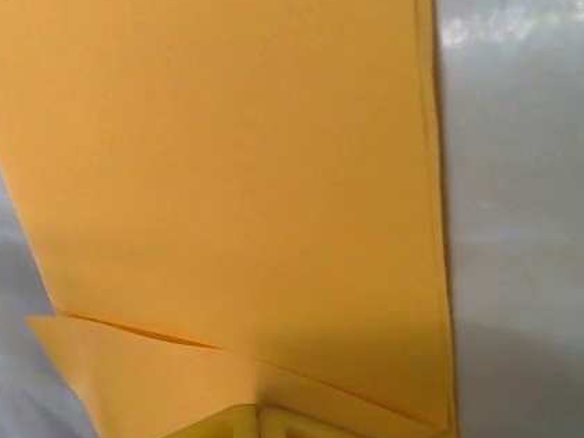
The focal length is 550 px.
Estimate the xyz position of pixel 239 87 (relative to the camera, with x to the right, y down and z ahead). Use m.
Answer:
(-0.007, -0.017, 0.069)

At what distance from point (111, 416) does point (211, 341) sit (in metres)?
0.059

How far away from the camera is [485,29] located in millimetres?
49

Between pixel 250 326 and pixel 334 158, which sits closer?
pixel 334 158

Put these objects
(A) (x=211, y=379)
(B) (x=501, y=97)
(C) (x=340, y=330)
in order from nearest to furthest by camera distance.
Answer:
(B) (x=501, y=97)
(C) (x=340, y=330)
(A) (x=211, y=379)

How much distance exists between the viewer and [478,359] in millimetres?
61

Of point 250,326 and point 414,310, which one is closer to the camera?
point 414,310

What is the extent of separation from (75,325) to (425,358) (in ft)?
0.305

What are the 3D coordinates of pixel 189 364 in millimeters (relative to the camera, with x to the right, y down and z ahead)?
(-19, 27, 101)

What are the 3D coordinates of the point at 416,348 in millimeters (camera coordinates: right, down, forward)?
(15, 16, 66)

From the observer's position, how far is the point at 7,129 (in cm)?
11.6

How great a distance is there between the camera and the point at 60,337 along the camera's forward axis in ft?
0.449

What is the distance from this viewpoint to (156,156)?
0.279 ft

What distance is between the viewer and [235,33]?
0.217ft

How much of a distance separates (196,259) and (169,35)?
0.035 meters

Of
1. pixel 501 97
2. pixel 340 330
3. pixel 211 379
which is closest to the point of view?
pixel 501 97

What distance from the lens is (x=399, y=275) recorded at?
0.064 m

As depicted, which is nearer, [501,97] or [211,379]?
[501,97]

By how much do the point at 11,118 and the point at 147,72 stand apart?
51 millimetres

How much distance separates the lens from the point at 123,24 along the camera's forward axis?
7.9cm

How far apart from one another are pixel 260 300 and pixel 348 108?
3.4 centimetres

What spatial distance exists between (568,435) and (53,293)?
0.377ft

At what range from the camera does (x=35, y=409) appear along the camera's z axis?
19.1 centimetres
